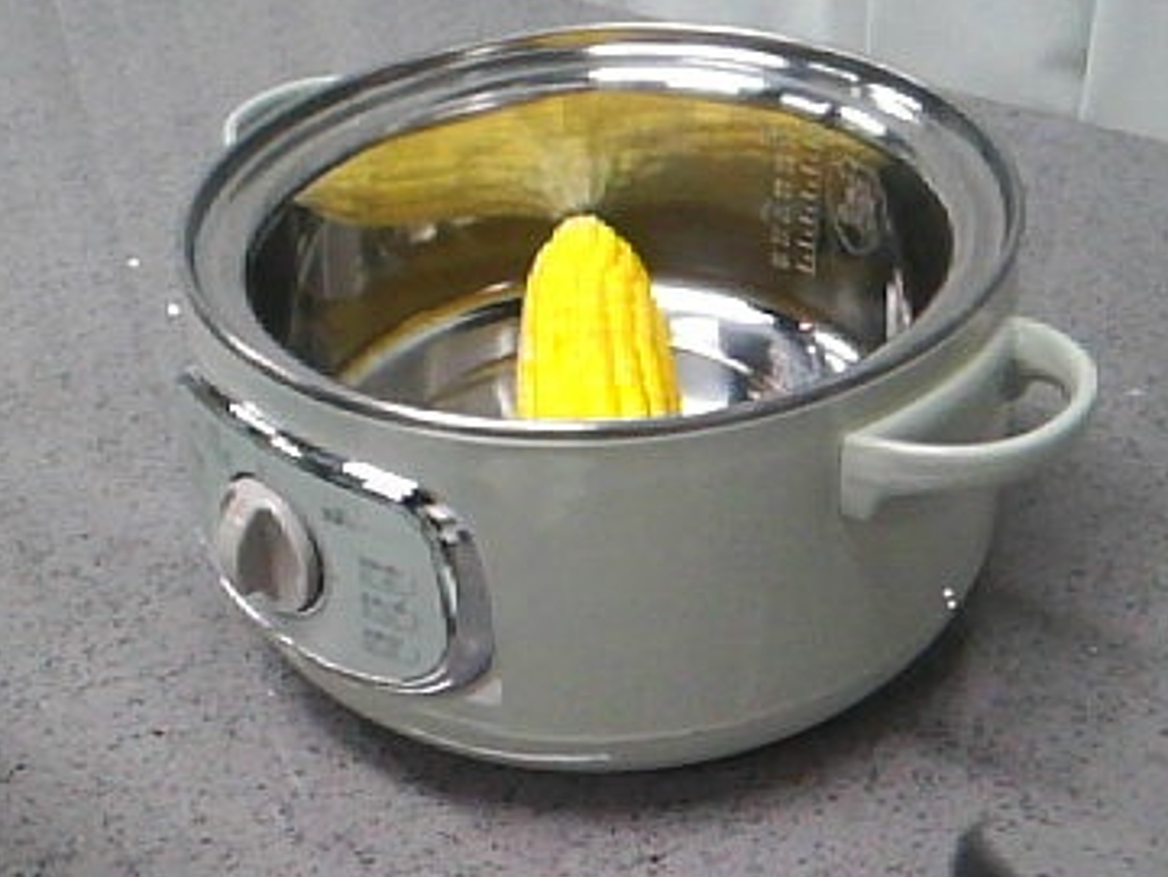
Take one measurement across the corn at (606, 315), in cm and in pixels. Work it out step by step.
True span ≈ 4.4 cm
Opposite edges: (522, 315), (661, 315)
Span in pixels = 661 - 522 = 139 px
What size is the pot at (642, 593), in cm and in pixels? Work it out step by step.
True span ≈ 22.4 cm
Opposite edges: (195, 481), (1017, 317)
Span in pixels = √((1017 - 195)² + (481 - 317)²) = 838 px
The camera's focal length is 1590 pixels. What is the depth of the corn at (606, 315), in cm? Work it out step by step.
Depth = focal length · true span / span in pixels = 1590 · 4.4 / 139 = 50.3 cm
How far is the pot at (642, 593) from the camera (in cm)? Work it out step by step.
Depth = focal length · true span / span in pixels = 1590 · 22.4 / 838 = 42.5 cm
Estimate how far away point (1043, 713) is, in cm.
47.6
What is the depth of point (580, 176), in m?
0.553
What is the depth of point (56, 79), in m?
0.890
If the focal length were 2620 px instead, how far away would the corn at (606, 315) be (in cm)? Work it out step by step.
Depth = focal length · true span / span in pixels = 2620 · 4.4 / 139 = 82.9 cm
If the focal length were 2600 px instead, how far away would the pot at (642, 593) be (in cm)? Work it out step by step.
Depth = focal length · true span / span in pixels = 2600 · 22.4 / 838 = 69.5 cm
